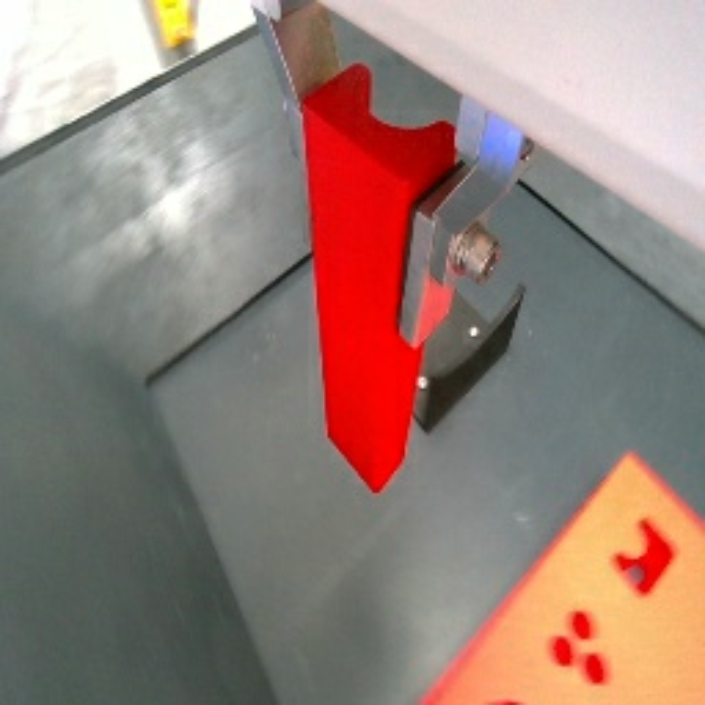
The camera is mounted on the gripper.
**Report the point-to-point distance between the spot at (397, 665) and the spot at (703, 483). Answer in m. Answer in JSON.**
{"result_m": 0.30}

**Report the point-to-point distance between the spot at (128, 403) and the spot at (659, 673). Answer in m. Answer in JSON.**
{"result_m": 0.46}

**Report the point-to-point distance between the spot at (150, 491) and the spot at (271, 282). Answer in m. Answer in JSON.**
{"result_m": 0.22}

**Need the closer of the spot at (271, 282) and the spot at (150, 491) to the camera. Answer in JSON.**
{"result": "spot at (150, 491)"}

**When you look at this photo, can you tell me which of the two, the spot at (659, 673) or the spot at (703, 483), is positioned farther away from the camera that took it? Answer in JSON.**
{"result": "spot at (703, 483)"}

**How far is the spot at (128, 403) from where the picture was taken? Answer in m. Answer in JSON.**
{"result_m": 0.43}

